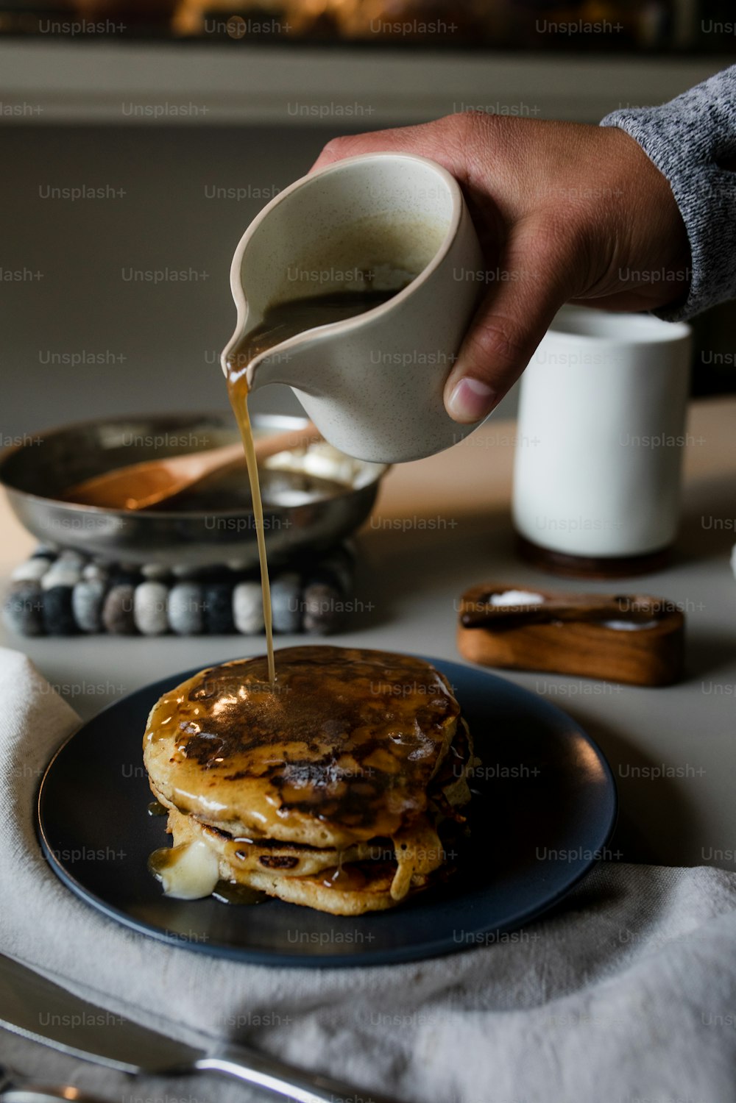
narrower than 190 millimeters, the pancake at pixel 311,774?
Yes
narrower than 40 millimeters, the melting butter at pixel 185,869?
Yes
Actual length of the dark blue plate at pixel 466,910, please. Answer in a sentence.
I'd guess 207 millimeters.
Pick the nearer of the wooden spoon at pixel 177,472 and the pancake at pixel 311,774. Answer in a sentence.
The pancake sits closer.
